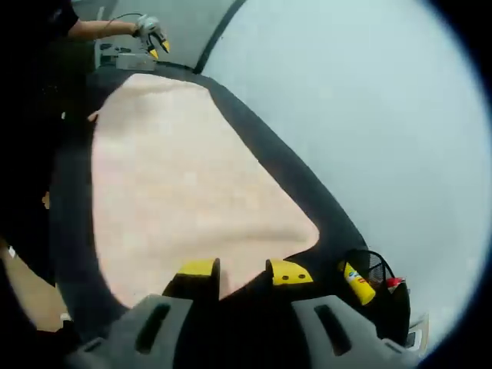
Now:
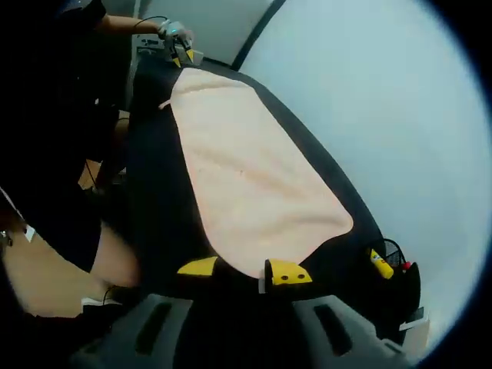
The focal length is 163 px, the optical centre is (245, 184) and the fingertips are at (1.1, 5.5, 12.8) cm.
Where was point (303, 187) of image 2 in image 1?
[257, 198]
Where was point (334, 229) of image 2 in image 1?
[294, 245]
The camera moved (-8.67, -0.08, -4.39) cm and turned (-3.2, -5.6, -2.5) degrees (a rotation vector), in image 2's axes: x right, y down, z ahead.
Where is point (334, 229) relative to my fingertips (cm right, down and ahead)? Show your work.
Match in image 1: (294, 245)
Lens distortion: too large to triangulate
Depth ≈ 29.3 cm
Right of the camera ≈ 18.7 cm
Down from the camera ≈ 9.5 cm
Offset = (right, down, depth) - fingertips = (18.7, 9.5, 29.3) - (1.1, 5.5, 12.8) = (17.6, 4.0, 16.5) cm
Between the fingers? no
